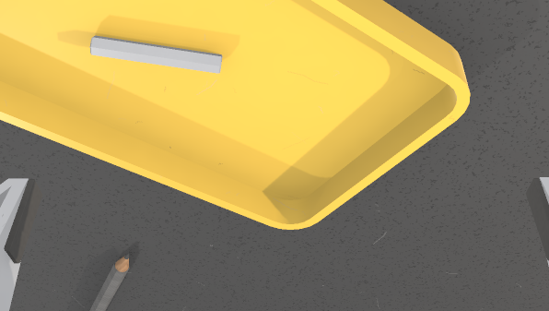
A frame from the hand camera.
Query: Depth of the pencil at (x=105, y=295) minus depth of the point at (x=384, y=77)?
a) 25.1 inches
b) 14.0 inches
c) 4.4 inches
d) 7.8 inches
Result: c
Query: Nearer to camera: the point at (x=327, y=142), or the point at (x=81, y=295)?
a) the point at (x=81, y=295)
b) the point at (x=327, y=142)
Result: b
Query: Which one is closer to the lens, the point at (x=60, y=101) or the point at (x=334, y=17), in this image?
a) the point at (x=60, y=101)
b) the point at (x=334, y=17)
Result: b
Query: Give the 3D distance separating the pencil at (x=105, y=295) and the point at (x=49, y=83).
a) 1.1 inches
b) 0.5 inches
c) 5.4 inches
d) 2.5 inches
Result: c
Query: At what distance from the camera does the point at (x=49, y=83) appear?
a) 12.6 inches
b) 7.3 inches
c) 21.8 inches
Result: b
